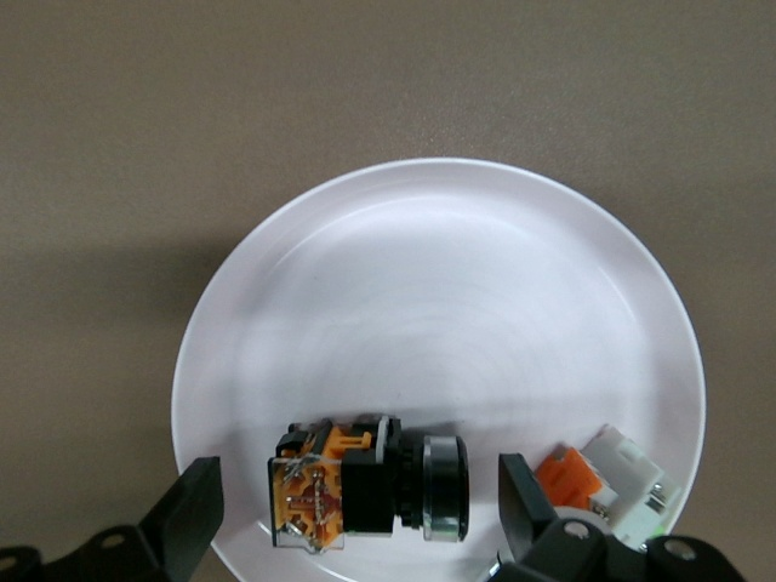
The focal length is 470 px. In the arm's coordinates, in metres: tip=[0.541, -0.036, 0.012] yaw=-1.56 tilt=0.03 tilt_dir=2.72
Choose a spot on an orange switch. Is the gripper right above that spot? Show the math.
Orange switch: pixel (370, 485)
Where the gripper would land: (359, 463)
Offset right in the picture ≈ 0.004 m
Offset up in the picture ≈ -0.002 m
Picture right, in the arm's axes = (cos(yaw), sin(yaw)) = (cos(-1.56), sin(-1.56)) = (0.011, -1.000)
Picture up, in the arm's axes = (-sin(yaw), cos(yaw)) = (1.000, 0.011)
Move = offset right · picture right + offset up · picture up = 0.004 · (0.011, -1.000) + (-0.002) · (1.000, 0.011) = (-0.002, -0.004) m
Goal = tip + move = (0.541, -0.036) + (-0.002, -0.004) = (0.539, -0.040) m
Distance to move = √((-0.002)² + (-0.004)²) = 0.004 m
Lined up (within 0.02 m)? 0.004 < 0.02, so yes
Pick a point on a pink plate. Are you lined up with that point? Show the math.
Pink plate: pixel (437, 303)
Where the gripper would land: (359, 463)
Offset right in the picture ≈ 0.029 m
Offset up in the picture ≈ 0.053 m
Picture right, in the arm's axes = (cos(yaw), sin(yaw)) = (cos(-1.56), sin(-1.56)) = (0.011, -1.000)
Picture up, in the arm's axes = (-sin(yaw), cos(yaw)) = (1.000, 0.011)
Move = offset right · picture right + offset up · picture up = 0.029 · (0.011, -1.000) + 0.053 · (1.000, 0.011) = (0.053, -0.028) m
Goal = tip + move = (0.541, -0.036) + (0.053, -0.028) = (0.594, -0.064) m
Distance to move = √(0.053² + (-0.028)²) = 0.060 m
Lined up (within 0.02 m)? 0.060 ≥ 0.02, so no
